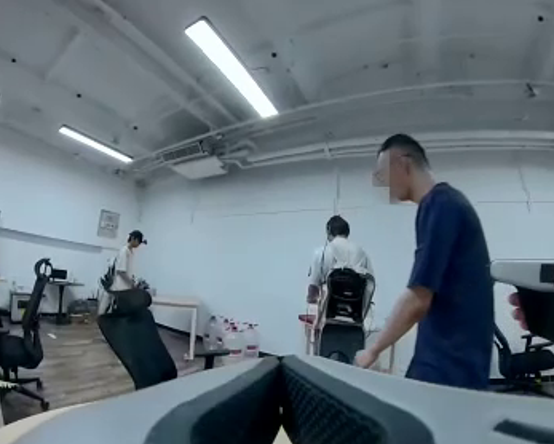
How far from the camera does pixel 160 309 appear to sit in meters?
4.263

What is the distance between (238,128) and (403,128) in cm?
240.2

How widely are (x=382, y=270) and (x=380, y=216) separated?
2.321ft

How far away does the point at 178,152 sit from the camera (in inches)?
148.70

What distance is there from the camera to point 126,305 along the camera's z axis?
126.6cm

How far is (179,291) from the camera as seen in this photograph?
13.249 feet

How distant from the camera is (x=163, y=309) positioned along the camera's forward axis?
13.883 feet

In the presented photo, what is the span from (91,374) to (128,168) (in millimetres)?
4058

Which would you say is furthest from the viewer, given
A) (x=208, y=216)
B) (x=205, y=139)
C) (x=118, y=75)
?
(x=208, y=216)

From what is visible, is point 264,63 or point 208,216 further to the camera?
point 208,216

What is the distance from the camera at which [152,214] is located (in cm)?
494.0

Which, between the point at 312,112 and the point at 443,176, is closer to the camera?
the point at 443,176

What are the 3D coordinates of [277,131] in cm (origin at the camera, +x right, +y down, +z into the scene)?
(0.1, -143.4, 372.3)

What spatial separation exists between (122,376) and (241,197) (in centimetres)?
304.5

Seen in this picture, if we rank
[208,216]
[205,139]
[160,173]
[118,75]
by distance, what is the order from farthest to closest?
[160,173] → [208,216] → [205,139] → [118,75]

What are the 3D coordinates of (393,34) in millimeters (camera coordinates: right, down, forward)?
(1325, -2172, 2249)

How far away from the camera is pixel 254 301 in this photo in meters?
3.387

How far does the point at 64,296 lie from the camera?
3.510 meters

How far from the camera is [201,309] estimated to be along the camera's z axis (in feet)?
12.217

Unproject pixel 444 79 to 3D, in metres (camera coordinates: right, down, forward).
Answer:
(2.254, -1.969, 2.651)

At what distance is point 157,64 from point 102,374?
3602 mm

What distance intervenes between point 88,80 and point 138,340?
348.3 centimetres

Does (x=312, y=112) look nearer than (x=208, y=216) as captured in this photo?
Yes
